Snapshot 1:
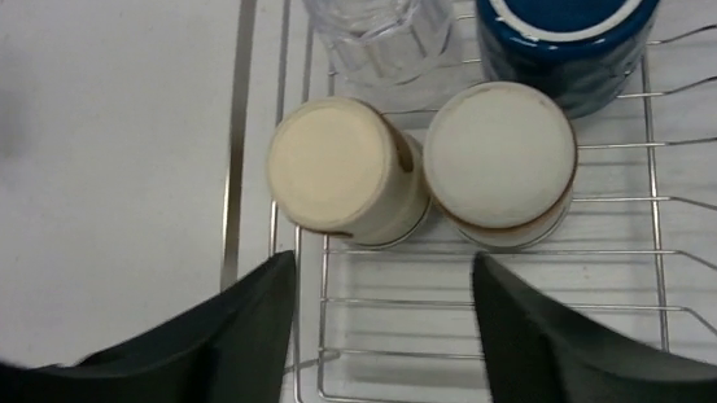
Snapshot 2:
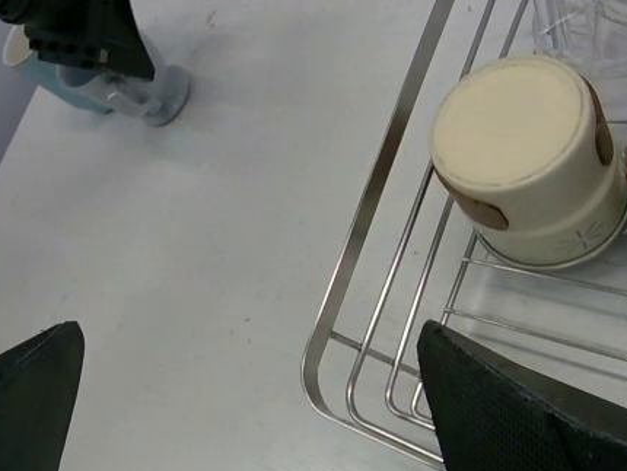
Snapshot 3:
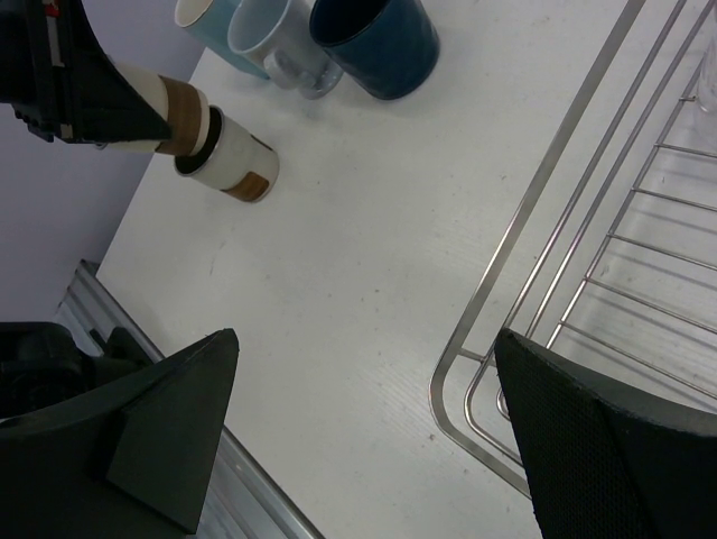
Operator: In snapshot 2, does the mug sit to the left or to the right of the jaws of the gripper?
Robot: Right
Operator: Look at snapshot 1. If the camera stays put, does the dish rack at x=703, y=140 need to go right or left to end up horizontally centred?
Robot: Left
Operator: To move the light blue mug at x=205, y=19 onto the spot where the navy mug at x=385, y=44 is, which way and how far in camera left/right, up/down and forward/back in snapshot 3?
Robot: Right by 7.1 inches; down by 3.0 inches; back by 3.7 inches
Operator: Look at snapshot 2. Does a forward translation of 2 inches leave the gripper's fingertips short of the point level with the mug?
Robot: Yes
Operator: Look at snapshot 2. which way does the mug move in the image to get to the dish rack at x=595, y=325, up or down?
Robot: Down
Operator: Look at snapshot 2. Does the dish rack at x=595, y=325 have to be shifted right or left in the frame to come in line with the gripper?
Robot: Left
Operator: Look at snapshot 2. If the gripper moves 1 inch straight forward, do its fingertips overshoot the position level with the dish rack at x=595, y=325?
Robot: No
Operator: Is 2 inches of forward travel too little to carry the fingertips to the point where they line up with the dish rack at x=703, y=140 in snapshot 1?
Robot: Yes
